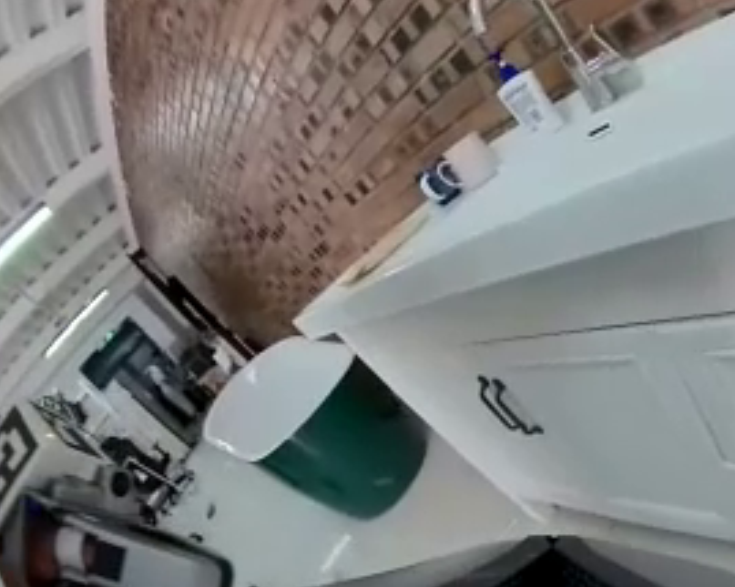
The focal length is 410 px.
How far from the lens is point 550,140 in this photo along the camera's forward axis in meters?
0.645

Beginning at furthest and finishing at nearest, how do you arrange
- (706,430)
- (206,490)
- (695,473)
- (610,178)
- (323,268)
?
(206,490)
(323,268)
(695,473)
(706,430)
(610,178)

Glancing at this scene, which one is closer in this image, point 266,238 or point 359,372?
point 359,372

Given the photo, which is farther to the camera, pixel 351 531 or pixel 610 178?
pixel 351 531

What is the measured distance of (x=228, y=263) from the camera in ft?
10.370

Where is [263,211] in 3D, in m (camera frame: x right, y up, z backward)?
(-0.486, 0.374, -2.064)

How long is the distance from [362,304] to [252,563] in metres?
2.263

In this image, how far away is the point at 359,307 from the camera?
605 mm

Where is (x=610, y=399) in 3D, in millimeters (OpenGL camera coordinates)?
(263, -120, -396)

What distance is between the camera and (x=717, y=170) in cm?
15.5

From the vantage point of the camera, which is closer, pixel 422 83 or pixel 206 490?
pixel 422 83

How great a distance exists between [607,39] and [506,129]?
29.5 cm

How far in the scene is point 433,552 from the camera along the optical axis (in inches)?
46.52

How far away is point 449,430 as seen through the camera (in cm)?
83.7

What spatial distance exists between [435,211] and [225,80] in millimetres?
1090

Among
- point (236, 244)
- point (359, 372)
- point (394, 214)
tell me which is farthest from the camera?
point (236, 244)

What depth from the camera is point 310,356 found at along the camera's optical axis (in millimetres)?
2067

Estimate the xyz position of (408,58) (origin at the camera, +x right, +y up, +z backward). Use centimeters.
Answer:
(5.7, 52.6, -90.8)

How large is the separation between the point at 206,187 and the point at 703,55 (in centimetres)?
241.2

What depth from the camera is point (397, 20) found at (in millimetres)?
859

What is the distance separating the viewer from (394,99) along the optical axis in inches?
40.20

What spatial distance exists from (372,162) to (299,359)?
1193mm

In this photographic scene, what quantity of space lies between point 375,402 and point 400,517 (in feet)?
1.461
